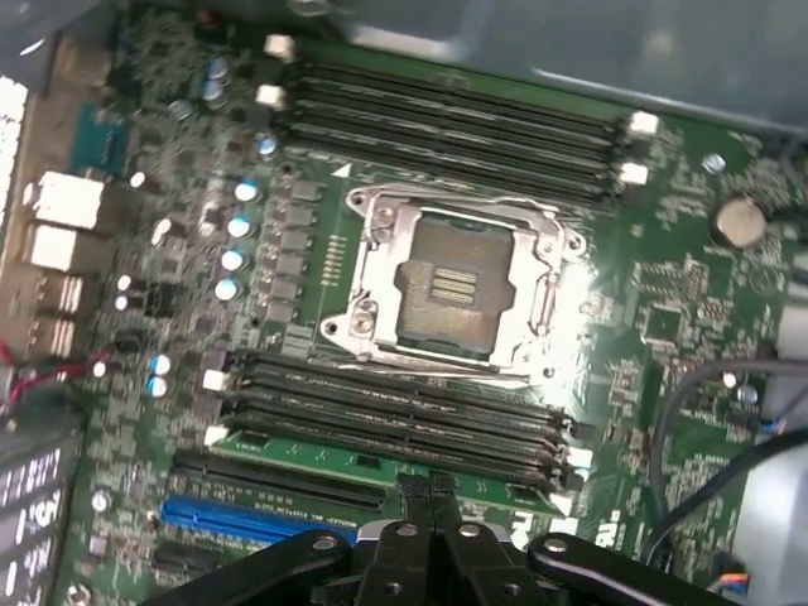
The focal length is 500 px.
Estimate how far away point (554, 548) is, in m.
0.100
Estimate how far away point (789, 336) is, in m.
0.216
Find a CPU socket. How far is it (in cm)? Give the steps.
Pixel: (458, 272)
Edge pixels: (356, 263), (553, 302)
Size in pixels = sqrt((553 - 356)^2 + (302 - 263)^2) = 201 px
Physical size: about 8.4 cm
Depth = focal length * physical size / size in pixels = 500 * 8.4 / 201 = 20.9 cm
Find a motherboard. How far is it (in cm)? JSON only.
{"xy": [380, 265], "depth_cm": 20.4}
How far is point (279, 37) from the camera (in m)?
0.192
